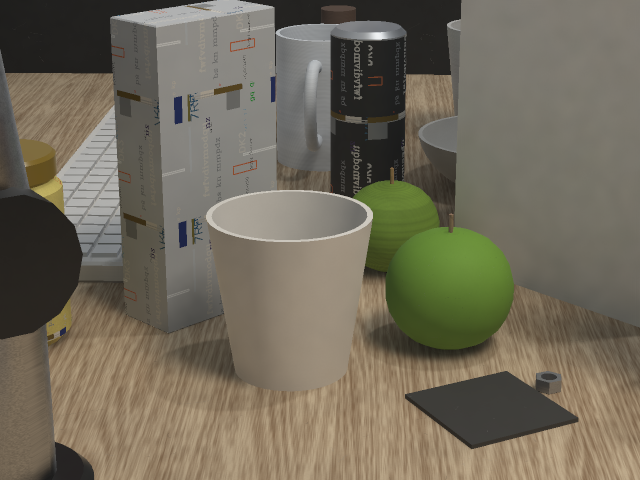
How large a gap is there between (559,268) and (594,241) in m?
0.03

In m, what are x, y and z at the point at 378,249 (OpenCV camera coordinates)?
(0.036, 0.006, 0.861)

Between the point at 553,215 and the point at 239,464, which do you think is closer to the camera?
the point at 239,464

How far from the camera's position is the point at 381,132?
3.164 feet

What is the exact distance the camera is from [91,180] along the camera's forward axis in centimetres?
102.3

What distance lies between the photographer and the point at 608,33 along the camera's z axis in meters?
0.77

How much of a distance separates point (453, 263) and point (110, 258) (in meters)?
0.24

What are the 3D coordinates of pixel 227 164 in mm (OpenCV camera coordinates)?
(-53, -43, 795)

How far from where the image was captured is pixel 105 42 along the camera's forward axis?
1.44 m

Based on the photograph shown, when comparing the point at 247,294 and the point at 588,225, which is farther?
the point at 588,225

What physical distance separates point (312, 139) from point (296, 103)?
4.4 centimetres

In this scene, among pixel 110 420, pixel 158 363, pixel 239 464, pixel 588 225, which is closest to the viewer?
pixel 239 464

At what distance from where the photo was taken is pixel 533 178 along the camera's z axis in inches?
32.94

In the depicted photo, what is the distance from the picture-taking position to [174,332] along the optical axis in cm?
79.6

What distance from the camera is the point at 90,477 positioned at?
1.872ft

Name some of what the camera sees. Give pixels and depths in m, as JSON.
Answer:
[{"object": "nut", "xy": [548, 382], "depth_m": 0.716}, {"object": "can", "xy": [366, 104], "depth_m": 0.956}]

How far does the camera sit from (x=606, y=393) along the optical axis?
2.358 feet

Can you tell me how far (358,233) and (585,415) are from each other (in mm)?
145
